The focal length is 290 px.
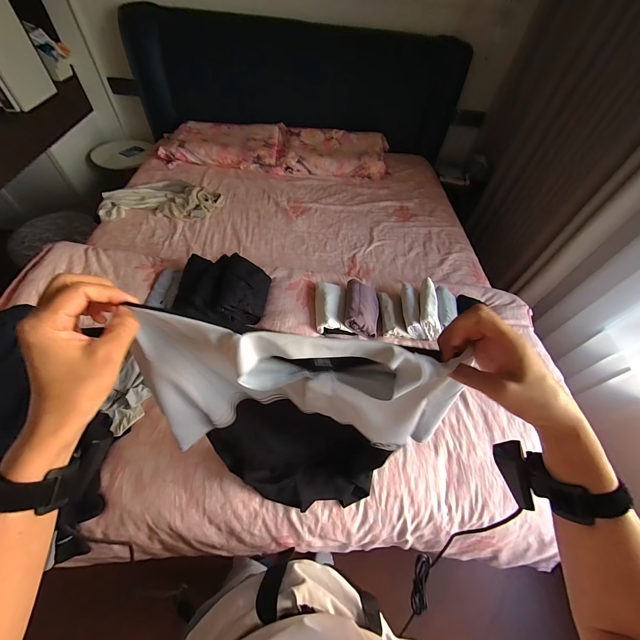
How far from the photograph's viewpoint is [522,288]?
5.371ft

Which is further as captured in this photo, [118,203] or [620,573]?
[118,203]

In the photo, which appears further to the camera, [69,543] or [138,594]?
[138,594]

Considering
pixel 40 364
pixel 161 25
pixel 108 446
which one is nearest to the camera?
pixel 40 364

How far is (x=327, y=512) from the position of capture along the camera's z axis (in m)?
0.721

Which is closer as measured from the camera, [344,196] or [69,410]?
[69,410]

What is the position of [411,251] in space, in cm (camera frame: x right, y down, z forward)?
(45.2, -33.7, 142.8)

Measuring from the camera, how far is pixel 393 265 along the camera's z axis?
1346 millimetres

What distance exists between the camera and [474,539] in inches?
32.15

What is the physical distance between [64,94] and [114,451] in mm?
2464

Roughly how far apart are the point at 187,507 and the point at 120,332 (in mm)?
648

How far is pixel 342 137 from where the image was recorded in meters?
1.908

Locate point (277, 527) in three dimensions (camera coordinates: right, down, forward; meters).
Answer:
(-0.105, 0.517, 0.718)

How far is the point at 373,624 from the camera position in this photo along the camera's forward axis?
0.371m

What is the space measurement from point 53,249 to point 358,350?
1.280 metres

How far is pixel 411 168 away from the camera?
1902mm

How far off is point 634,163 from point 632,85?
36.1 centimetres

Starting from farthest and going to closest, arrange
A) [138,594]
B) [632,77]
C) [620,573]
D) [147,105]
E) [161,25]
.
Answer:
[147,105]
[161,25]
[632,77]
[138,594]
[620,573]

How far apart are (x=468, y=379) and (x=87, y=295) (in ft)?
1.171

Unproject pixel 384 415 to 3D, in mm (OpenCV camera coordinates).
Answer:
(83, 123, 369)

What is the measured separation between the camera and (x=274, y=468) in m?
0.712

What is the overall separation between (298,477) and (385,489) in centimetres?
22.6

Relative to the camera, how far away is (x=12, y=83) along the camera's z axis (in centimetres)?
160.5
